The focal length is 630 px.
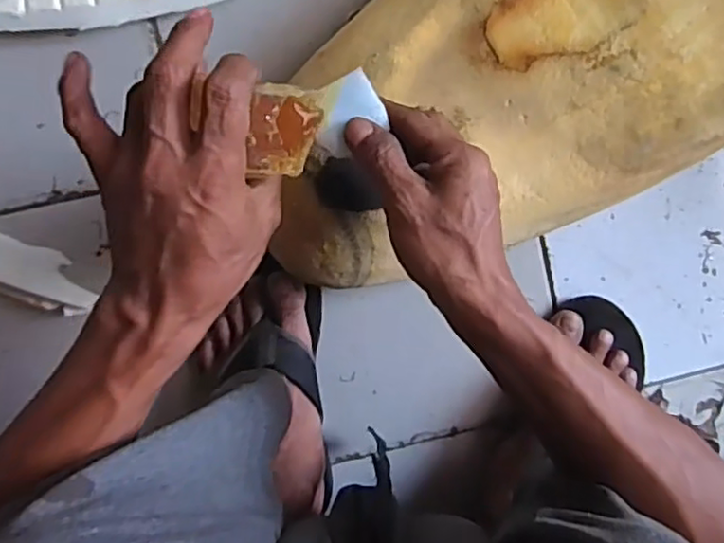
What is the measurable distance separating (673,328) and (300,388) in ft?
1.177

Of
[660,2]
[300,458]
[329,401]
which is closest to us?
[660,2]

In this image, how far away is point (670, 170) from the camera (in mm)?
494

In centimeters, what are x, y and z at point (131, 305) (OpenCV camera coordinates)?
(-11.7, 1.5, 35.8)

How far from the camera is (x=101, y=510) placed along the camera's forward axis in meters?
0.314

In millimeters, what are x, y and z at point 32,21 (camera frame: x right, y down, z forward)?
(-264, -207, 541)

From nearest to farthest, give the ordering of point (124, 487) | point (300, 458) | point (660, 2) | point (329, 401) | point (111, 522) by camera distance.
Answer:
point (111, 522) < point (124, 487) < point (660, 2) < point (300, 458) < point (329, 401)

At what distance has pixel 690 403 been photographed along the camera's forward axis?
61.7 cm

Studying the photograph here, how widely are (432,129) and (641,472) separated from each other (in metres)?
0.226

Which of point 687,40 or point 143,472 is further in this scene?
point 687,40

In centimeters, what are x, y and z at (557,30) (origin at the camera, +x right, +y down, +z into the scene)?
(15.7, -19.3, 47.3)

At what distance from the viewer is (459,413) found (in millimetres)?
626

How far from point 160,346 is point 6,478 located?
3.57 inches

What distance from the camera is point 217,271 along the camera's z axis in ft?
1.164

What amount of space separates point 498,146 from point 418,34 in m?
0.110

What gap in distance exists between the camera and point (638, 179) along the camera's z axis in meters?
0.498

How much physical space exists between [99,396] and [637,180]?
411mm

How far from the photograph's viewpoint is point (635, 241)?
1.912 feet

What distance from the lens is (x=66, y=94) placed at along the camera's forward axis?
1.149ft

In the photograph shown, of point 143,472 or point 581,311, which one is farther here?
point 581,311

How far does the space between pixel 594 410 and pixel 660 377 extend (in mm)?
307

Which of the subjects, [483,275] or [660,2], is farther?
[660,2]

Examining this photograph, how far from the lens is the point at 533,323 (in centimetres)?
35.2
